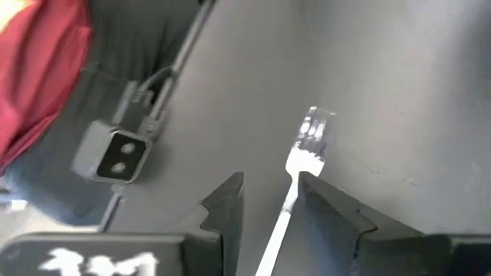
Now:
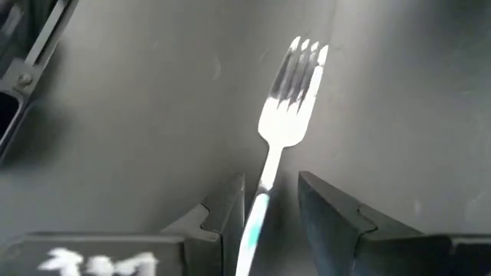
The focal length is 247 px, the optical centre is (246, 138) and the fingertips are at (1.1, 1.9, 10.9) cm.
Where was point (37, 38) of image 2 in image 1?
[155, 103]
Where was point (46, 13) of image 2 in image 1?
[160, 88]
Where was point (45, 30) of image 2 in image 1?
[160, 98]
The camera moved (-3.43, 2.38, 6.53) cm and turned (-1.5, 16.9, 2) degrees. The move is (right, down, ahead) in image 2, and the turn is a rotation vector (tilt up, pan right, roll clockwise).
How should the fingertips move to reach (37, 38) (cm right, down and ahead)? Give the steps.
In image 1: (155, 103)
Lens distortion: small
With the camera's turn undone = (155, 103) rotated by (1.5, -16.9, -2) degrees = (57, 95)
Shift in y = 95 - 38 = 57 px
Pixels from centre = 95 - 138 = -43 px
Depth = (focal length × move down - pixels from centre × move ahead) / shift = (247 × 2.38 - (-43) × 6.53) / 57 = (587.86 - (-280.79)) / 57 = 868.65 / 57 = 15.2 cm
Right of the camera ≈ -13.1 cm
Down from the camera ≈ -6.2 cm
Offset = (right, down, depth) - fingertips = (-13.1, -6.2, 15.2) - (1.1, 1.9, 10.9) = (-14.2, -8.1, 4.3) cm
Would closing now pinch that exact spot? no
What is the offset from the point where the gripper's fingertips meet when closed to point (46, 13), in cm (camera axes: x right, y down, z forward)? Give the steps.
In image 1: (160, 88)
Lens distortion: small
With the camera's turn undone = (160, 88) rotated by (1.5, -16.9, -2) degrees = (63, 77)
Shift in y = 77 - 13 = 64 px
Pixels from centre = 77 - 138 = -61 px
Depth = (focal length × move down - pixels from centre × move ahead) / shift = (247 × 2.38 - (-61) × 6.53) / 64 = (587.86 - (-398.33)) / 64 = 986.19 / 64 = 15.4 cm
Right of the camera ≈ -12.7 cm
Down from the camera ≈ -7.9 cm
Offset = (right, down, depth) - fingertips = (-12.7, -7.9, 15.4) - (1.1, 1.9, 10.9) = (-13.8, -9.8, 4.5) cm
Would closing now pinch that exact spot? no
